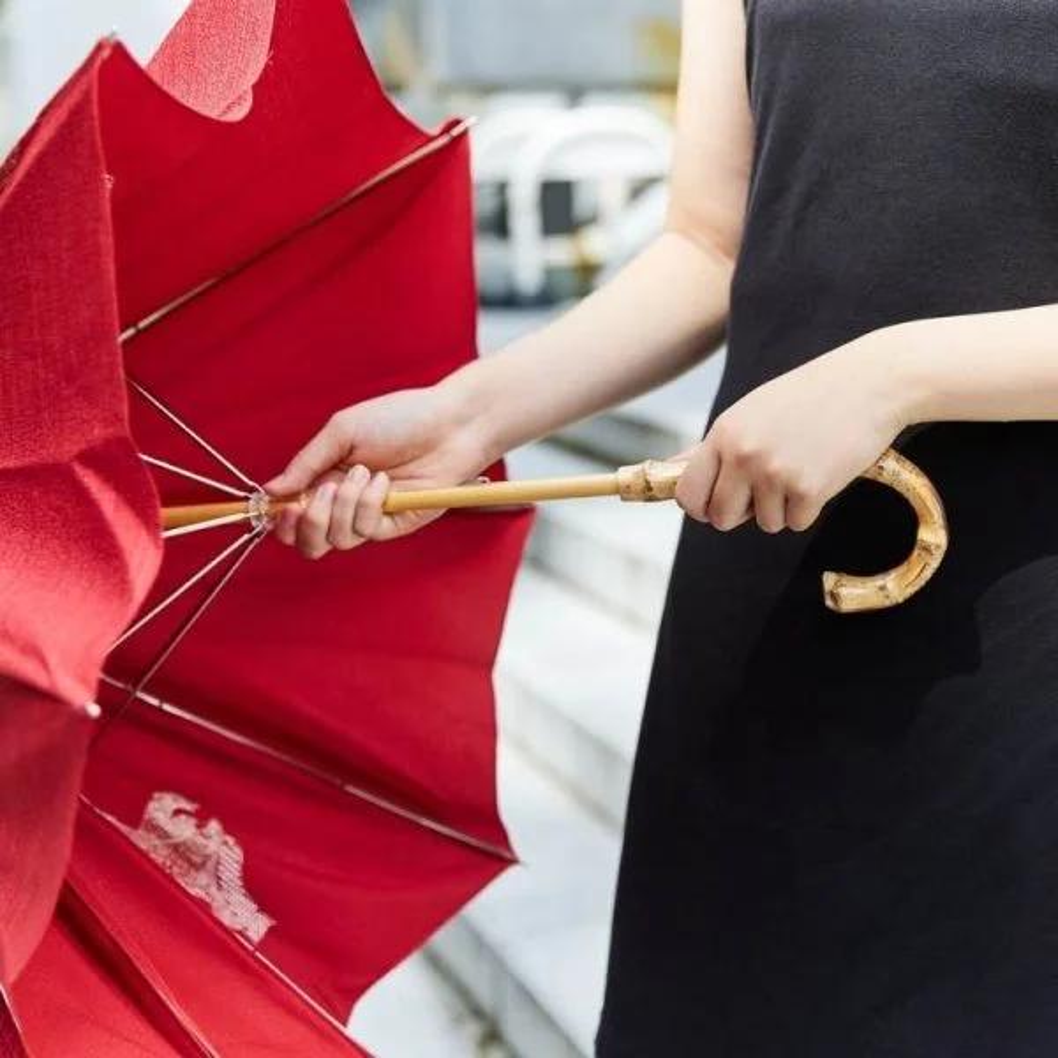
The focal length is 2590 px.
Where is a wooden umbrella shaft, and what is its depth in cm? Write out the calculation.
Location: (644, 492)
Endpoints: (163, 514), (946, 535)
Size in pixels = sqrt((946 - 163)**2 + (535 - 514)**2) = 783 px
Actual size ~ 31.0 cm
Depth = focal length * actual size / size in pixels = 2590 * 31.0 / 783 = 102.5 cm
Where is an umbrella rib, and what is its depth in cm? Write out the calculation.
Location: (314, 771)
Endpoints: (106, 679), (515, 859)
Size in pixels = sqrt((515 - 106)**2 + (859 - 679)**2) = 447 px
Actual size ~ 22.5 cm
Depth = focal length * actual size / size in pixels = 2590 * 22.5 / 447 = 130.4 cm
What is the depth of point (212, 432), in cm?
118.4
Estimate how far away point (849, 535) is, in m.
1.073
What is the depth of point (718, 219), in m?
1.172
